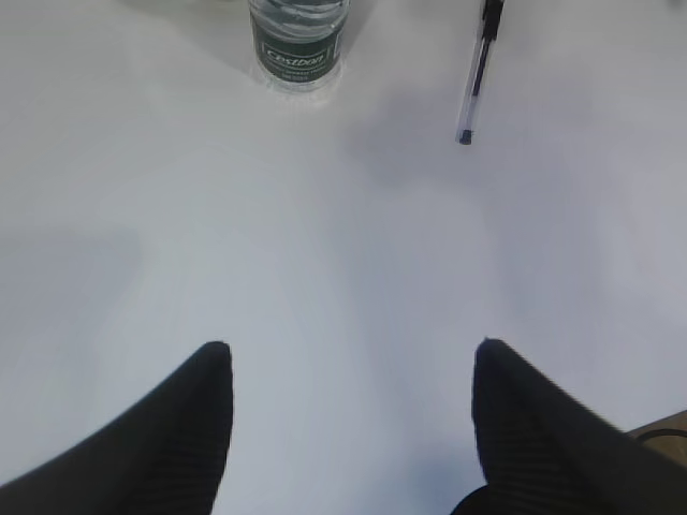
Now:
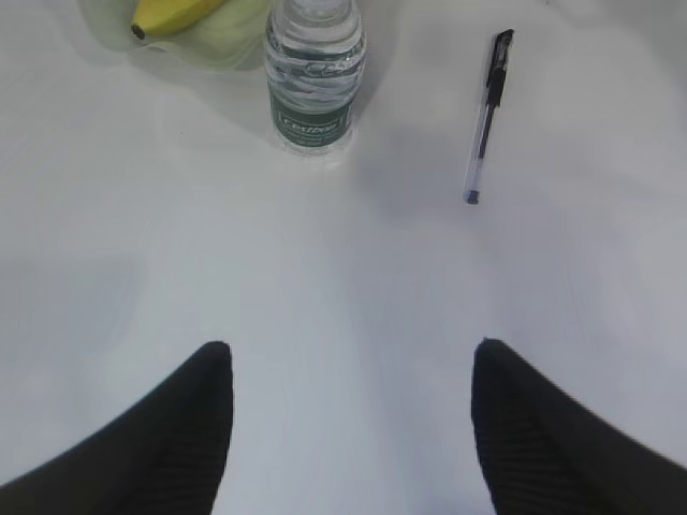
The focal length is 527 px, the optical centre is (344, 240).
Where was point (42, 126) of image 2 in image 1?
[10, 59]
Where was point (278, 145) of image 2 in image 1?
[262, 81]
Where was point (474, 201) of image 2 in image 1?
[468, 141]
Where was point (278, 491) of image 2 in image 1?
[268, 432]
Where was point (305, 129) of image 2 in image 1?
[290, 61]
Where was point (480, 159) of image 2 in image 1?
[475, 97]
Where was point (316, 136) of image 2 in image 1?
[302, 70]
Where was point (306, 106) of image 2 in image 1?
[291, 35]
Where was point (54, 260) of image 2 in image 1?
[29, 202]
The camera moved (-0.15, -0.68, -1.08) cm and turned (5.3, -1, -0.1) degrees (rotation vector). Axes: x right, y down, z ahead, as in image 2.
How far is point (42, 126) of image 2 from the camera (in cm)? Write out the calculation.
In image 1: (10, 59)
Lens distortion: small
With the camera's turn undone = (10, 59) rotated by (-5.3, 1, 0.1) degrees = (32, 113)
Disparity in y = 113 - 126 = -13 px
Pixels from centre = 113 - 240 = -127 px
Depth = (focal length · move down - pixels from centre · move ahead) / disparity = (527 · (-0.68) - (-127) · (-1.08)) / (-13) = (-358.36 - 137.16) / (-13) = -495.52 / (-13) = 38.1 cm
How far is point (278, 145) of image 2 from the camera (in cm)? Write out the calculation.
In image 1: (262, 81)
Lens distortion: small
With the camera's turn undone = (262, 81) rotated by (-5.3, 1, 0.1) degrees = (273, 133)
Disparity in y = 133 - 145 = -12 px
Pixels from centre = 133 - 240 = -107 px
Depth = (focal length · move down - pixels from centre · move ahead) / disparity = (527 · (-0.68) - (-107) · (-1.08)) / (-12) = (-358.36 - 115.56) / (-12) = -473.92 / (-12) = 39.5 cm
